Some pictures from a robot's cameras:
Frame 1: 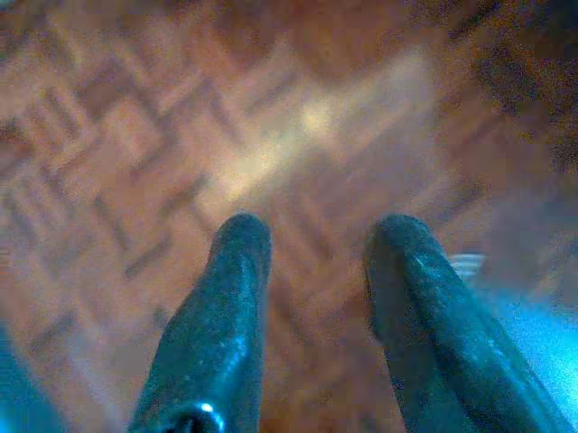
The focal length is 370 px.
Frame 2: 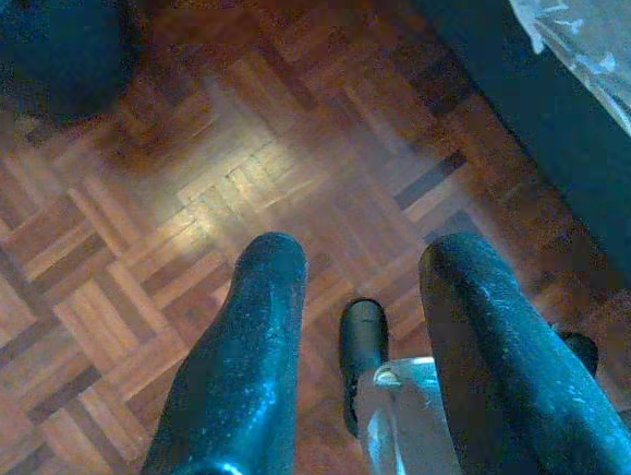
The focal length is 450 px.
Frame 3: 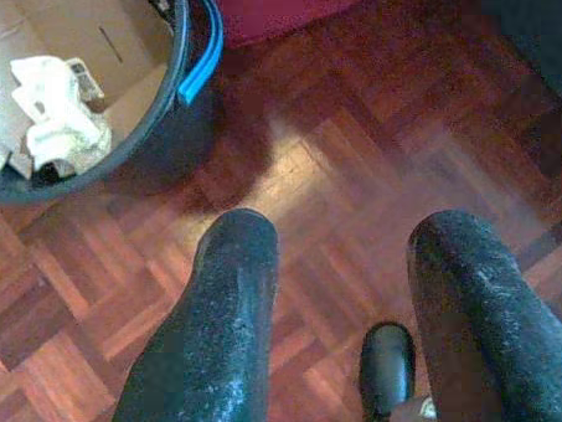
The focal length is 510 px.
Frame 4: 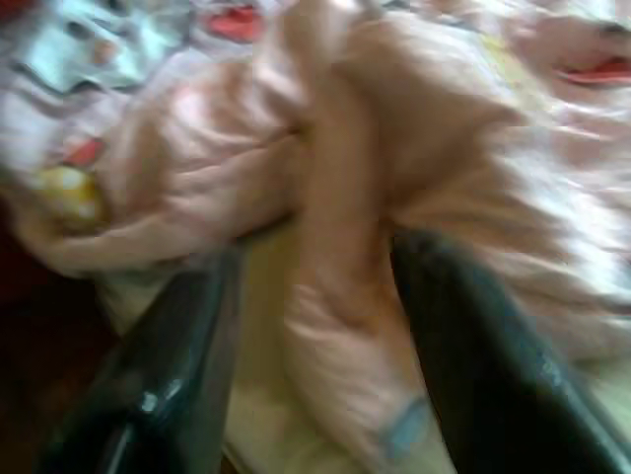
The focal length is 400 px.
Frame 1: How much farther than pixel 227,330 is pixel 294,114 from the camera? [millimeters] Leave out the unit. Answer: 608
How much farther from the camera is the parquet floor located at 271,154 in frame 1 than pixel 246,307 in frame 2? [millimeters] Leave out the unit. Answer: 596
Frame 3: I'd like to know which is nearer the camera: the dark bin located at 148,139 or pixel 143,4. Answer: dark bin located at 148,139
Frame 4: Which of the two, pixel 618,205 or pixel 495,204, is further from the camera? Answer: pixel 618,205
